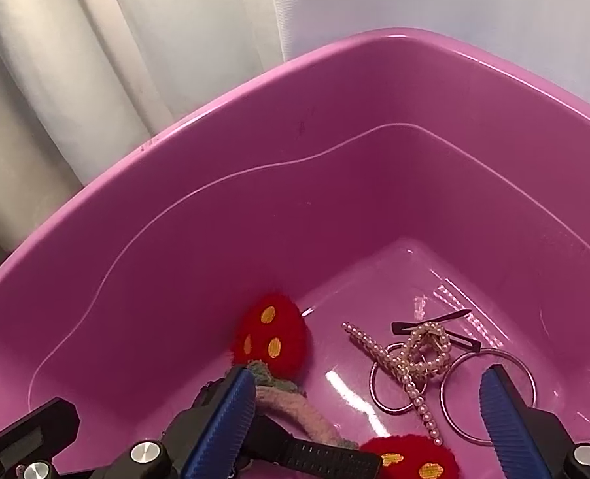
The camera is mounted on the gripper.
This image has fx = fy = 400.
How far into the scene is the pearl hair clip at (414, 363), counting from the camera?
About 24.4 centimeters.
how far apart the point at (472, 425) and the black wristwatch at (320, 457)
11.0 centimeters
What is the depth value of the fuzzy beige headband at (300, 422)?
24.7 centimeters, roughly.
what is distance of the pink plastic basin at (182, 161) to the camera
That's 21.4 centimeters.
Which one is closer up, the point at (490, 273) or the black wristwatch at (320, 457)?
The black wristwatch at (320, 457) is nearer.
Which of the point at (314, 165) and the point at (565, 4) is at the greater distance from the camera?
the point at (314, 165)
